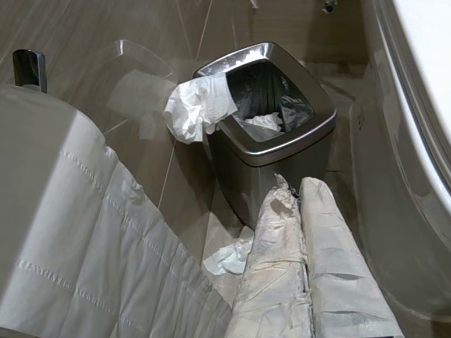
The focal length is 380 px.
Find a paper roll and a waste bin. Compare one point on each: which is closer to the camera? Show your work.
Paper roll: at (38, 252), depth: about 15.2 cm
Waste bin: at (256, 152), depth: about 56.8 cm
Depths: 15.2 < 56.8
Answer: paper roll
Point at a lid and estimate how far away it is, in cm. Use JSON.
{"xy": [266, 74], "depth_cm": 69.8}
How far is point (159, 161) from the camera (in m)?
0.553
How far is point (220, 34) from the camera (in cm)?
90.3
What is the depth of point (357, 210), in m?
0.841
